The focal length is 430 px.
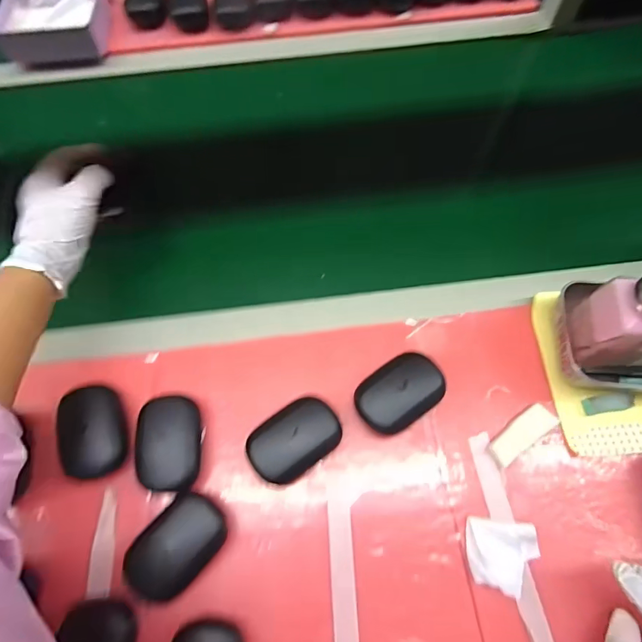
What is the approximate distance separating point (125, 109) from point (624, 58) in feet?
2.514

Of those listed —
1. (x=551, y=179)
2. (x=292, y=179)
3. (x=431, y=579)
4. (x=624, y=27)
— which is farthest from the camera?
(x=292, y=179)

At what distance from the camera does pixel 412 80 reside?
0.781 m

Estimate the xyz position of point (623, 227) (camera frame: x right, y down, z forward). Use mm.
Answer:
(428, -133, 609)

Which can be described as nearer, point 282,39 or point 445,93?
point 282,39

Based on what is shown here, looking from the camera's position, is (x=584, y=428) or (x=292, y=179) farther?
(x=292, y=179)

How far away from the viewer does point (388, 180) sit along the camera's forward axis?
0.872m

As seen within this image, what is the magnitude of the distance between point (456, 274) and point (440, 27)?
1.353 ft

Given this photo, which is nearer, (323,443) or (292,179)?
(323,443)

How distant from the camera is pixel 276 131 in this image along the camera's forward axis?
0.848m

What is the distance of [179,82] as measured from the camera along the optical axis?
28.94 inches

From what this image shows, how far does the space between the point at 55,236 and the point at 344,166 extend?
621 mm

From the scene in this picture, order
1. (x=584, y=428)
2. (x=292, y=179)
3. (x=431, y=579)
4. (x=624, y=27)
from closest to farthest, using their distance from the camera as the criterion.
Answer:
1. (x=431, y=579)
2. (x=584, y=428)
3. (x=624, y=27)
4. (x=292, y=179)

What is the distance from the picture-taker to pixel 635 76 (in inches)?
24.28

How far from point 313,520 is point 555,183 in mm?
660

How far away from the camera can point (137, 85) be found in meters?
0.704

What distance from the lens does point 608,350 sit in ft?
1.216

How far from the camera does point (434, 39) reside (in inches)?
26.57

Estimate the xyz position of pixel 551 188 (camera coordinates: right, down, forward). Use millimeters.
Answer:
(386, -221, 718)

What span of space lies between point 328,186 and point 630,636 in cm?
80.3

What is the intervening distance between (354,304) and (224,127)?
48.4 centimetres

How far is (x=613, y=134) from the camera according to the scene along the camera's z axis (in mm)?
664

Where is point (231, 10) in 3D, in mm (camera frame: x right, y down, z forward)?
(-134, -464, 643)
